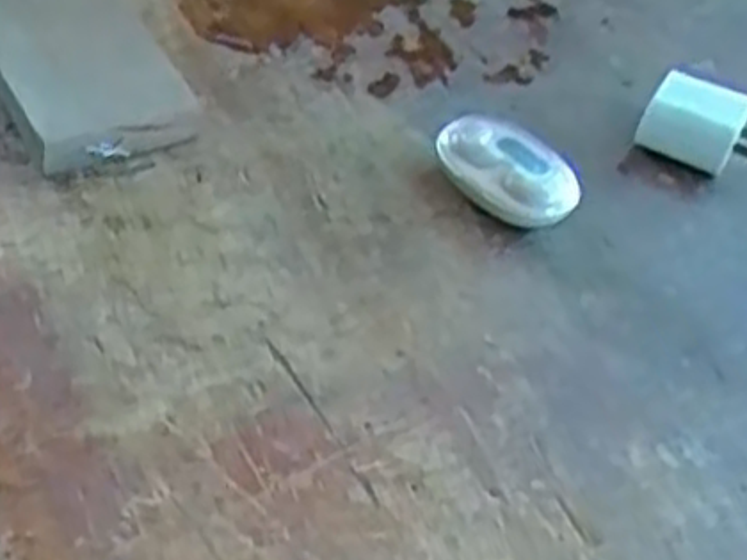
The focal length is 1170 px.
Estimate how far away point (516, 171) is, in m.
0.476
